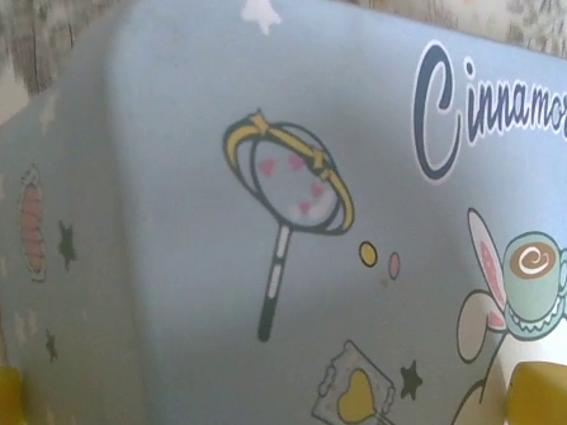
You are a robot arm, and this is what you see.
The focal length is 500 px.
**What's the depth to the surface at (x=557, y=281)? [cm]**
Approx. 11.6 centimeters

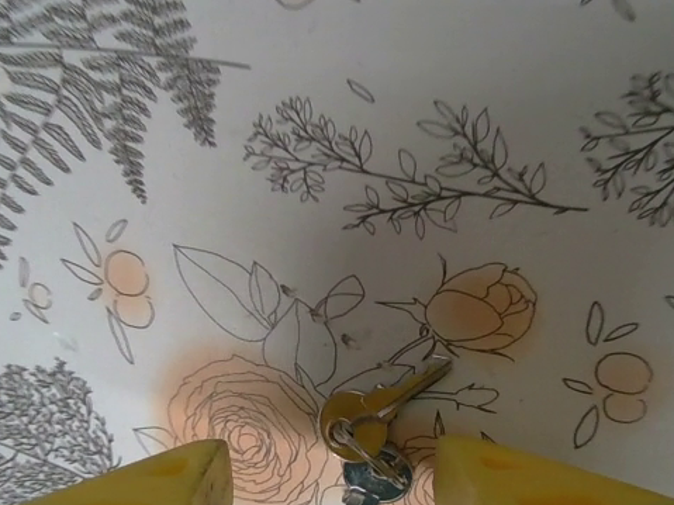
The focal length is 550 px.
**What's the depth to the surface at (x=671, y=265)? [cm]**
Approx. 8.9 centimeters

